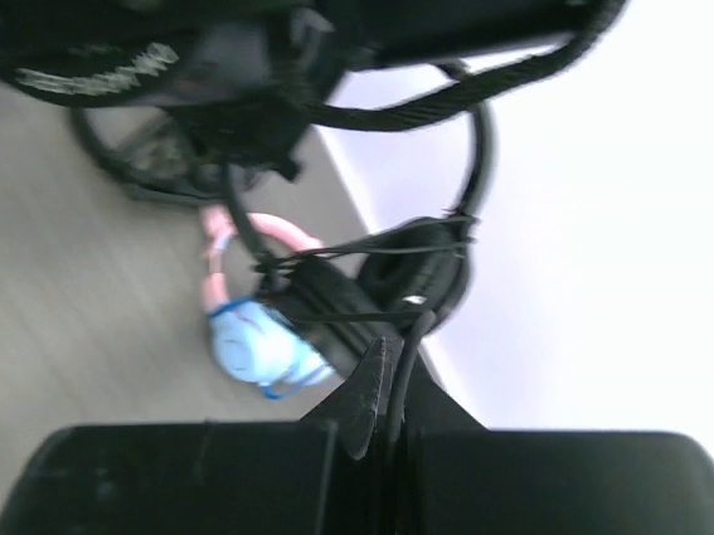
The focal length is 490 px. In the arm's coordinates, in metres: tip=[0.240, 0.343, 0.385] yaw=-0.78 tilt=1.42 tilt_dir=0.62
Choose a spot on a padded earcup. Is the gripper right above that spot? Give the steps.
Padded earcup: pixel (416, 277)
Where the gripper would land: (29, 454)
Gap right in the picture ≈ 0.068 m
Gap up in the picture ≈ 0.066 m
Picture right, in the arm's axes = (cos(yaw), sin(yaw)) = (cos(-0.78), sin(-0.78)) = (0.711, -0.703)
Picture up, in the arm's axes = (-sin(yaw), cos(yaw)) = (0.703, 0.711)
Move = gap right × picture right + gap up × picture up = 0.068 × (0.711, -0.703) + 0.066 × (0.703, 0.711) = (0.095, -0.001) m
New position = tip + move = (0.240, 0.343) + (0.095, -0.001) = (0.335, 0.342) m
Length of the move = √(0.095² + (-0.001)²) = 0.095 m
Lined up (within 0.02 m)? 0.095 ≥ 0.02, so no
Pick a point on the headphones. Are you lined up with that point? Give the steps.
Headphones: pixel (258, 350)
Where the gripper would land: (29, 454)
Gap right in the picture ≈ 0.143 m
Gap up in the picture ≈ 0.107 m
Picture right, in the arm's axes = (cos(yaw), sin(yaw)) = (cos(-0.78), sin(-0.78)) = (0.711, -0.703)
Picture up, in the arm's axes = (-sin(yaw), cos(yaw)) = (0.703, 0.711)
Move = gap right × picture right + gap up × picture up = 0.143 × (0.711, -0.703) + 0.107 × (0.703, 0.711) = (0.177, -0.024) m
New position = tip + move = (0.240, 0.343) + (0.177, -0.024) = (0.417, 0.319) m
Length of the move = √(0.177² + (-0.024)²) = 0.179 m
Lined up (within 0.02 m)? 0.179 ≥ 0.02, so no
